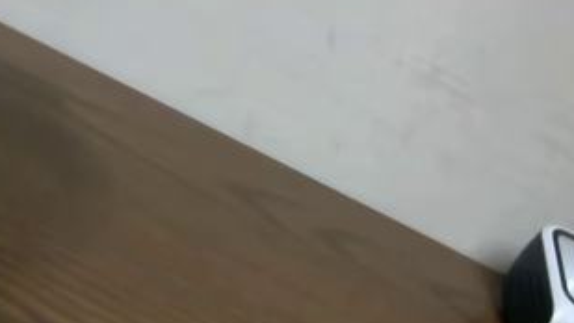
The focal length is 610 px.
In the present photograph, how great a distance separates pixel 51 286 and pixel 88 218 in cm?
7.7

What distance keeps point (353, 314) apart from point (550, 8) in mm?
317

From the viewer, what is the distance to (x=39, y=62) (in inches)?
22.27

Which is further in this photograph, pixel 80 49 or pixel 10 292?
pixel 80 49

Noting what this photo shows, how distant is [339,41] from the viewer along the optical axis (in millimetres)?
576

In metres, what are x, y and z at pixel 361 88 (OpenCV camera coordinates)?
(0.069, -0.068, 0.589)

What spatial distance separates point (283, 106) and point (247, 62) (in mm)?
55

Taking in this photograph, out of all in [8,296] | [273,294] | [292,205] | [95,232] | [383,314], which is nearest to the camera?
[8,296]

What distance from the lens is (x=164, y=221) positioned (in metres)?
0.434

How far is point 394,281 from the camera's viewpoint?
518 millimetres

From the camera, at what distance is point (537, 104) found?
57.4cm

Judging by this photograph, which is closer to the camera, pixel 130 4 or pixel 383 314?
pixel 383 314

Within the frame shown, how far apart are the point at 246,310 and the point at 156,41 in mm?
314

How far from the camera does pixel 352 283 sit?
1.583ft

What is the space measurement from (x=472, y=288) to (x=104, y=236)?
0.355 meters

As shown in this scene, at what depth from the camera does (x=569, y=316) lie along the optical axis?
468mm

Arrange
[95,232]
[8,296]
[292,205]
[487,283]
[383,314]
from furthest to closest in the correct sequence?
[487,283]
[292,205]
[383,314]
[95,232]
[8,296]

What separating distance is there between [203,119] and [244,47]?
0.085 meters

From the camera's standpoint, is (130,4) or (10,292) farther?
(130,4)

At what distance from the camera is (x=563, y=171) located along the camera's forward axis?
59.2 centimetres

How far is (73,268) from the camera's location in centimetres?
35.0

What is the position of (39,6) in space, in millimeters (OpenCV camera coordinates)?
(-244, -152, 598)

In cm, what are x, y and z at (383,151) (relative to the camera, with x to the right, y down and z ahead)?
(9.4, -0.9, 60.7)
